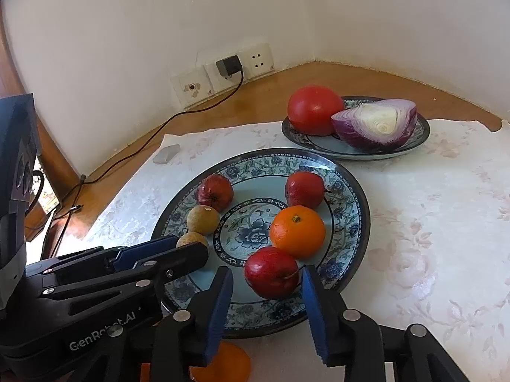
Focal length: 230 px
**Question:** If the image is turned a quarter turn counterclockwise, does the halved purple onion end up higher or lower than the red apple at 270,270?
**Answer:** Higher

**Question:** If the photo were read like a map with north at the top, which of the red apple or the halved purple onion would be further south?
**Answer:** The red apple

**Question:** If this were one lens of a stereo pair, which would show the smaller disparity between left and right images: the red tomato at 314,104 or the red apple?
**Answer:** The red tomato

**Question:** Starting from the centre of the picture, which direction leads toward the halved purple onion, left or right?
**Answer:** Right

